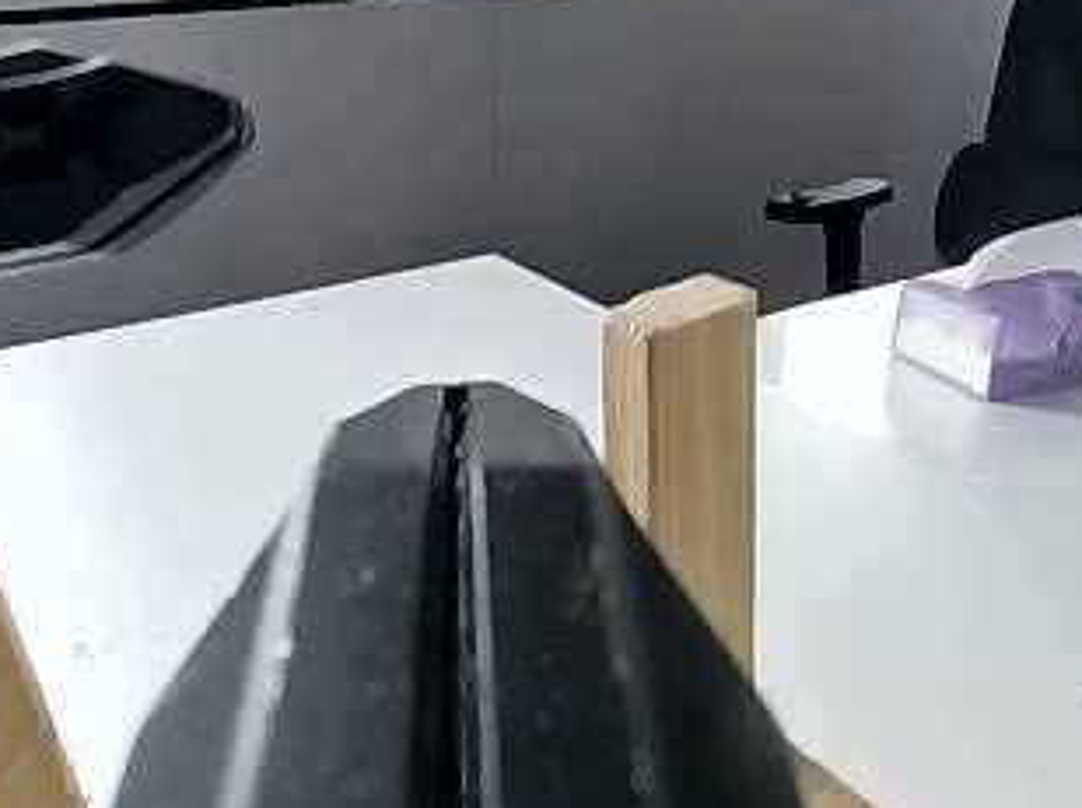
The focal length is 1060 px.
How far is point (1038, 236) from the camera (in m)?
0.737
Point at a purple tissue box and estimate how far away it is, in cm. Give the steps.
Location: (1010, 341)
Endpoints: (1010, 281), (1019, 396)
Size in the image = √((1019 - 1010)² + (396 - 281)²) = 115 px
Real size ≈ 7.8 cm
Depth = focal length · real size / size in the image = 1060 · 7.8 / 115 = 71.9 cm
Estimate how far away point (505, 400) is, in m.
0.090
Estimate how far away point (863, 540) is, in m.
0.564
